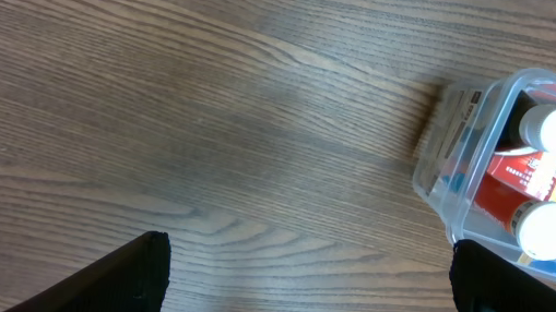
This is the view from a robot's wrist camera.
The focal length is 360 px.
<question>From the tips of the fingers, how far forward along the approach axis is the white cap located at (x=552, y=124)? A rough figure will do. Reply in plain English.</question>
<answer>Along where the gripper points, the separation between its tips and the white cap located at (x=552, y=124) is 120 mm.</answer>
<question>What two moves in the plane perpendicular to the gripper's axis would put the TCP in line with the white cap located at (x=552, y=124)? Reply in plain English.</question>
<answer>To center the white cap located at (x=552, y=124) on the tool axis, the gripper moves 147 mm right and 20 mm down.</answer>
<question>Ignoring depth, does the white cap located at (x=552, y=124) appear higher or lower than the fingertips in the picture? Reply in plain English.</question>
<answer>In the picture, the white cap located at (x=552, y=124) appears higher than the fingertips.</answer>
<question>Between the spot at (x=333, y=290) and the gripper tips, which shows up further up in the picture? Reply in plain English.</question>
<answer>The gripper tips are further up in the picture.</answer>
